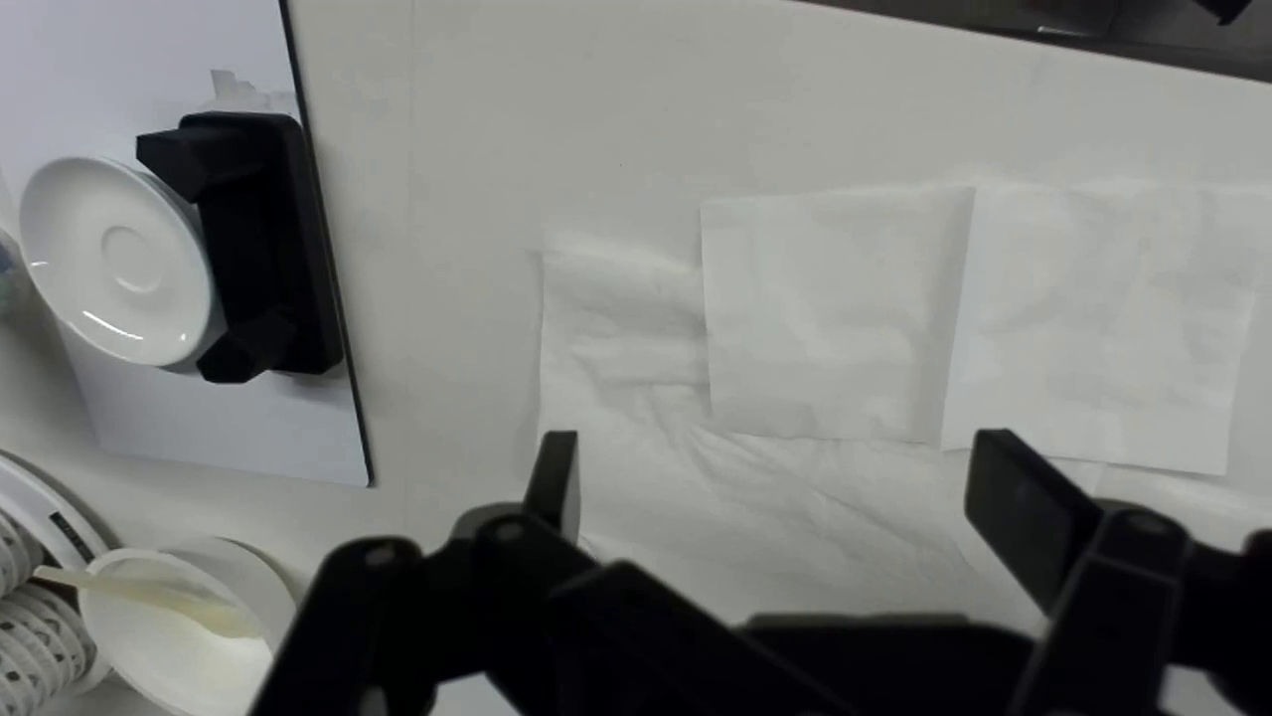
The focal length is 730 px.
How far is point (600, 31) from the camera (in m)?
0.322
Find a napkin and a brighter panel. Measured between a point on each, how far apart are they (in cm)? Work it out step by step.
Napkin: pixel (836, 319), depth ≈ 34.6 cm
Brighter panel: pixel (1102, 328), depth ≈ 32.1 cm
Gap in the image plane ≈ 11.0 cm
Depth gap = 34.6 − 32.1 = 2.5 cm
Straight-line distance = √(gap in the image plane² + depth gap²) = √(11.0² + 2.5²) = 11.3 cm
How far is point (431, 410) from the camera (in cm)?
42.7
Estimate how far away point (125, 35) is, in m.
0.369
